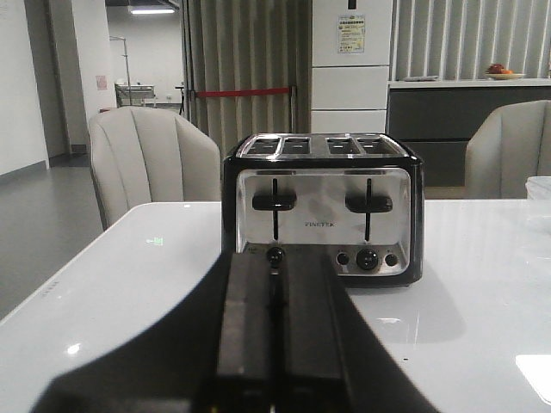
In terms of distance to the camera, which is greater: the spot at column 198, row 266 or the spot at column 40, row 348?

The spot at column 198, row 266

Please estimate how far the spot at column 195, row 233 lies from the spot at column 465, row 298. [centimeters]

44.6 centimeters

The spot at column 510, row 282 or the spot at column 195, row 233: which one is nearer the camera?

The spot at column 510, row 282

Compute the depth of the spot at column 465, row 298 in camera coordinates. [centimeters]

52.4 centimeters

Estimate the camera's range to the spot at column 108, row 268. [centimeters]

62.7 centimeters

